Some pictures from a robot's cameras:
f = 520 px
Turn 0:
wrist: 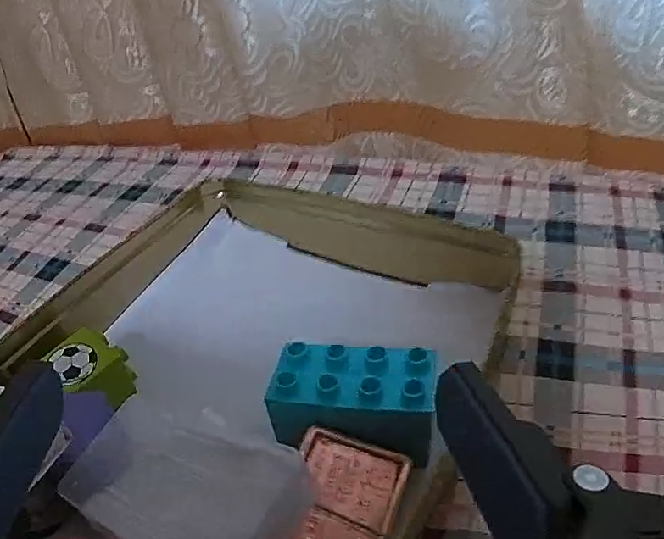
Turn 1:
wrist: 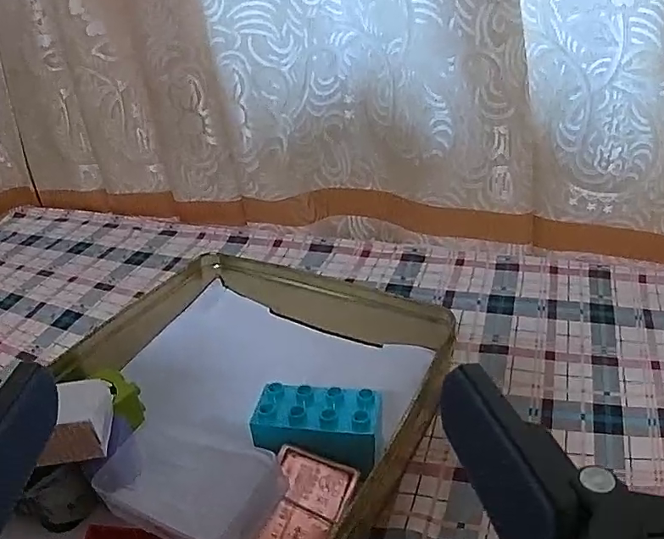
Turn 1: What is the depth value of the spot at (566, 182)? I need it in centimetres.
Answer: The camera depth at the spot at (566, 182) is 41.5 cm.
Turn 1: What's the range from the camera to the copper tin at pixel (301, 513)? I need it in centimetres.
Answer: Judging by eye, the copper tin at pixel (301, 513) is 22.2 cm from the camera.
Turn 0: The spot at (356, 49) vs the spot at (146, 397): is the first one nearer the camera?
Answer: No.
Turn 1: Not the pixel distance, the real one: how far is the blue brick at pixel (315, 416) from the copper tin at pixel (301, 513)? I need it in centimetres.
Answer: A string stretched from the blue brick at pixel (315, 416) to the copper tin at pixel (301, 513) would measure 5.2 cm.
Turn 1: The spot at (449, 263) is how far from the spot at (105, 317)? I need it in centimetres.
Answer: The spot at (105, 317) and the spot at (449, 263) sit about 29.8 cm from each other.
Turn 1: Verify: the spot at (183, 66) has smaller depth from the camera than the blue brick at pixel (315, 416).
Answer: No.
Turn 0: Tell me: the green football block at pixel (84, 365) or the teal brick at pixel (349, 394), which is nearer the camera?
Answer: Of the green football block at pixel (84, 365) and the teal brick at pixel (349, 394), the camera is closer to the teal brick.
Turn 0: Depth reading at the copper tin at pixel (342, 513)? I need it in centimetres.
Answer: The z-distance from the camera to the copper tin at pixel (342, 513) is 16.7 cm.
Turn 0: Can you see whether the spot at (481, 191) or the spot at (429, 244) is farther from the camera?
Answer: Measured from the camera, the farther of the spot at (481, 191) and the spot at (429, 244) is the spot at (481, 191).
